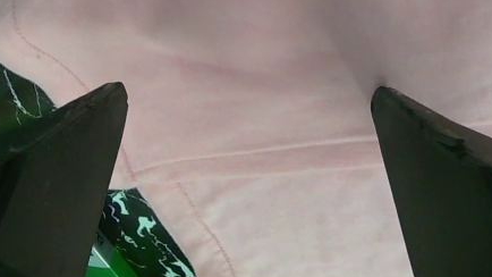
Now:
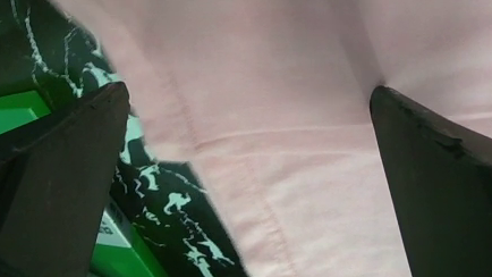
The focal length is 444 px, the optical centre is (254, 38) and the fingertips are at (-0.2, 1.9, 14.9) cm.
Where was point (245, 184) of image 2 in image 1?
[184, 207]
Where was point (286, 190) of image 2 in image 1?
[217, 212]
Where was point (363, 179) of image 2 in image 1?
[275, 201]
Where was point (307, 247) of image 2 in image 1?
[248, 266]
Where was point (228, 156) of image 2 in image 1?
[161, 182]
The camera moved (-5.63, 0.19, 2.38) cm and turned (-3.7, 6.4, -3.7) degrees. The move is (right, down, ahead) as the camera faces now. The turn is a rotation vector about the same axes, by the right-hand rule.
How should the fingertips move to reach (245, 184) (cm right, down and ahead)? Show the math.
In image 1: (184, 207)
Lens distortion: small
Corrected for the turn = (184, 207) rotated by (3.7, -6.4, 3.7) degrees = (124, 172)
Disparity in x = 124 - 245 = -121 px
Pixels from centre = 124 - 254 = -130 px
Depth = (focal length · move right - pixels from centre · move ahead) / disparity = (444 · (-5.63) - (-130) · 2.38) / (-121) = (-2499.72 - (-309.4)) / (-121) = -2190.32 / (-121) = 18.1 cm
Right of the camera = (x - centre x) · depth / focal length = (245 - 254) · 18.1 / 444 = -0.4 cm
Down from the camera = (y - centre y) · depth / focal length = (184 - 38) · 18.1 / 444 = 6.0 cm
From the fingertips = (right, down, depth) - fingertips = (-0.4, 6.0, 18.1) - (-0.2, 1.9, 14.9) = (-0.2, 4.1, 3.2) cm
Between the fingers? no
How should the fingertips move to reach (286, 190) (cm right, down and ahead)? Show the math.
In image 1: (217, 212)
Lens distortion: small
Corrected for the turn = (217, 212) rotated by (3.7, -6.4, 3.7) degrees = (158, 178)
Disparity in x = 158 - 286 = -128 px
Pixels from centre = 158 - 254 = -96 px
Depth = (focal length · move right - pixels from centre · move ahead) / disparity = (444 · (-5.63) - (-96) · 2.38) / (-128) = (-2499.72 - (-228.48)) / (-128) = -2271.24 / (-128) = 17.7 cm
Right of the camera = (x - centre x) · depth / focal length = (286 - 254) · 17.7 / 444 = 1.3 cm
Down from the camera = (y - centre y) · depth / focal length = (190 - 38) · 17.7 / 444 = 6.1 cm
From the fingertips = (right, down, depth) - fingertips = (1.3, 6.1, 17.7) - (-0.2, 1.9, 14.9) = (1.5, 4.2, 2.8) cm
Between the fingers? no
